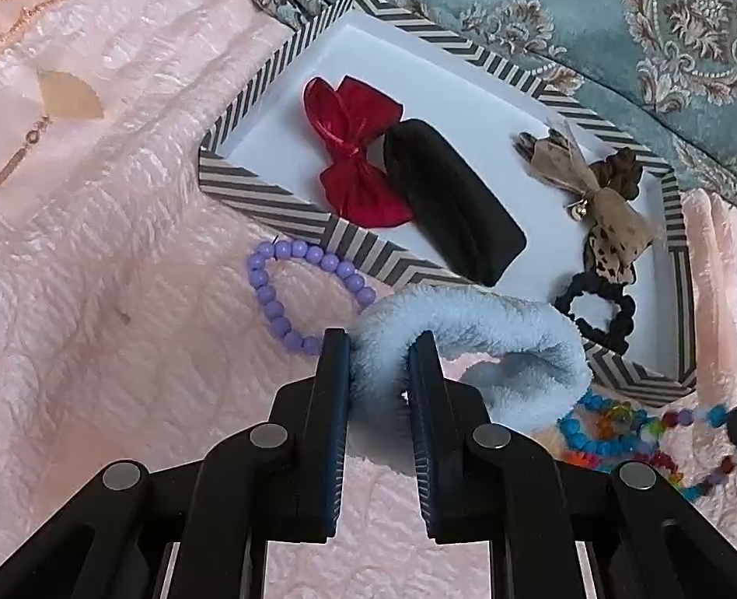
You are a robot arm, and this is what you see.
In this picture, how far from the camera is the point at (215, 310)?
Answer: 22.4 cm.
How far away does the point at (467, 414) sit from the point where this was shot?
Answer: 9.3 cm.
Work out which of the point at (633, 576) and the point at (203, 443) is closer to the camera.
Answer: The point at (633, 576).
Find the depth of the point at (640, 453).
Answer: 24.8 cm.
